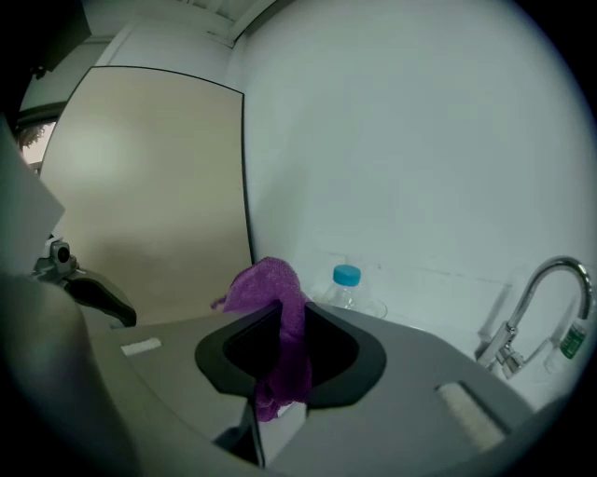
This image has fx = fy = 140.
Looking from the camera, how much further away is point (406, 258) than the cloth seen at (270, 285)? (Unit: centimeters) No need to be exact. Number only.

15

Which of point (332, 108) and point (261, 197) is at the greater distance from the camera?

point (261, 197)

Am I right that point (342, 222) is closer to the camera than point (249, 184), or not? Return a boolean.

true

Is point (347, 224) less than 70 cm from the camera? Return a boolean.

true

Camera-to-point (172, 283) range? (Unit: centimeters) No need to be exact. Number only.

39

